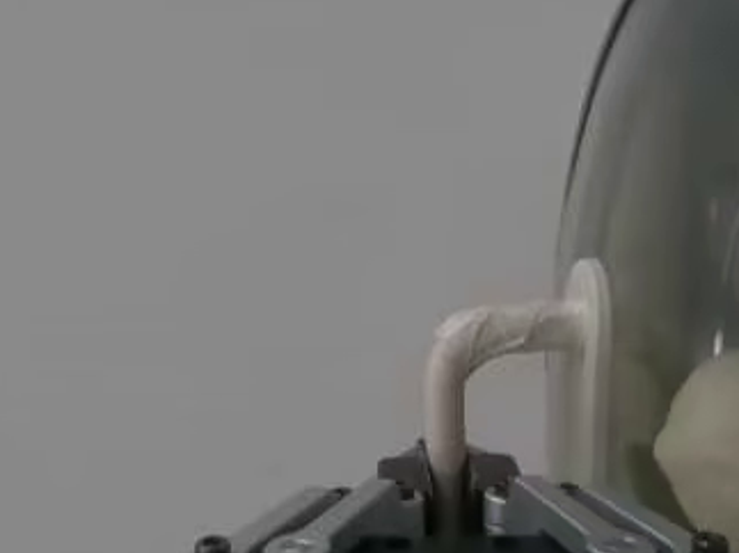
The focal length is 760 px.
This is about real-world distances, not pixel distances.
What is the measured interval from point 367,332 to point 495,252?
0.101 m

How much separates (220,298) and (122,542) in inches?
6.42

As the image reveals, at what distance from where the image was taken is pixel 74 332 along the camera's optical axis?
1.583 ft

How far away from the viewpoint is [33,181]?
1.618ft

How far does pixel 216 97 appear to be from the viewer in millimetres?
507

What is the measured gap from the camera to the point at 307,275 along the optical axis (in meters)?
0.497

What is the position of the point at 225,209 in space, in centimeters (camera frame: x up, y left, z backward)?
(4.4, 9.4, -49.9)

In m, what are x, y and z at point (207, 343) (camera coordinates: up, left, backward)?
(-0.044, 0.104, -0.488)

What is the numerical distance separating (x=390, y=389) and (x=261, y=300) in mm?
101

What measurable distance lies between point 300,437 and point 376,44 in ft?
0.876

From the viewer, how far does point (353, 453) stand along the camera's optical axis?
19.09 inches

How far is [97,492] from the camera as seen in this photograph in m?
0.470

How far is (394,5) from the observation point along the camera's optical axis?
0.520 metres

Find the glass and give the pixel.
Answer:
[694, 140]

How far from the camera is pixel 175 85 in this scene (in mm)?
507
